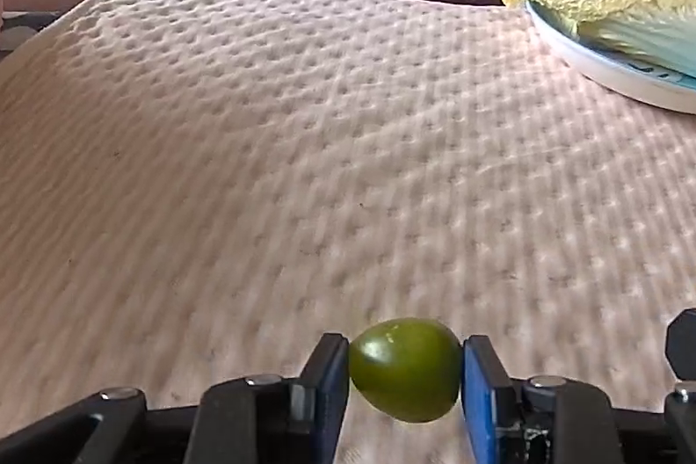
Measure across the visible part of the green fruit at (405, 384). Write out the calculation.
Actual size ≈ 2.5 cm
Edge pixels: (405, 318), (405, 422)
Size in pixels = 422 − 318 = 104 px
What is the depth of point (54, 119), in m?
0.32
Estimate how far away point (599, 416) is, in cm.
9.2
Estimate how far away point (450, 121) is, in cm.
35.1
